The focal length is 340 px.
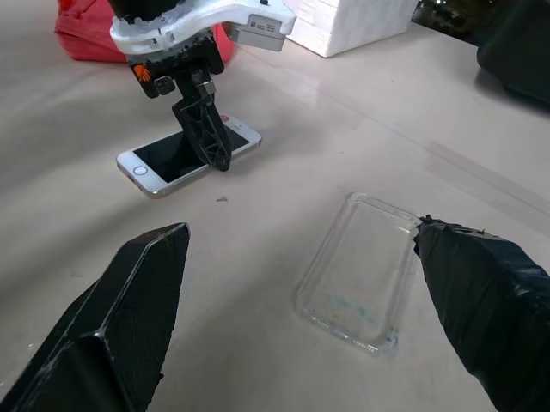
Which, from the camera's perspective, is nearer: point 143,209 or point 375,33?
point 143,209

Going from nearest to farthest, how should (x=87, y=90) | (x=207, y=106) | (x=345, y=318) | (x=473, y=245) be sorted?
(x=473, y=245) → (x=345, y=318) → (x=207, y=106) → (x=87, y=90)

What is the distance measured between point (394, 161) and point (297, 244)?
0.474 feet

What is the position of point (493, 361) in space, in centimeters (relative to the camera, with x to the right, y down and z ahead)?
(4.5, 3.1, 6.8)

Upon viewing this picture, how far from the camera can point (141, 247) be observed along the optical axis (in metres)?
0.08

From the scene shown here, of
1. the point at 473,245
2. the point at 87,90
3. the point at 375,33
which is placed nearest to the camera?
the point at 473,245

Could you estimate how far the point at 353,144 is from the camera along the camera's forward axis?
332 mm

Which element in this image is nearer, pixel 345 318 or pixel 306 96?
pixel 345 318

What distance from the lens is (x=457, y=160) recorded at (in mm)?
327

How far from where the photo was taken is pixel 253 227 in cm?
24.4

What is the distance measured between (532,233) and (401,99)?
209 millimetres

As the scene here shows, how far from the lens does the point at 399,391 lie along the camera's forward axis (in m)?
0.18

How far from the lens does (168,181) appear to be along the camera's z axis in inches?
10.30

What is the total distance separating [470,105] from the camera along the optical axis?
0.42 meters

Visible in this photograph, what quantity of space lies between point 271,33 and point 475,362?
0.24 metres

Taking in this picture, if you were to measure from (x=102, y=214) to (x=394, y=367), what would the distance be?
0.21 metres

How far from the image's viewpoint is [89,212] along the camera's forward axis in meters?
0.23

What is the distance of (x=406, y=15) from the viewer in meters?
0.55

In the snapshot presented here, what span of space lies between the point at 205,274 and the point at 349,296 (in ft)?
0.30

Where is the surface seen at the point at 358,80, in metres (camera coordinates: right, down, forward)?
(0.111, -0.158, 0.424)

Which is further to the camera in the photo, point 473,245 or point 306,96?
point 306,96

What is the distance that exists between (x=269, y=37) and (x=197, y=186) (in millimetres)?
124

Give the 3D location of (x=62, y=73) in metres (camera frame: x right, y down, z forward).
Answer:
(-0.221, -0.141, 0.357)
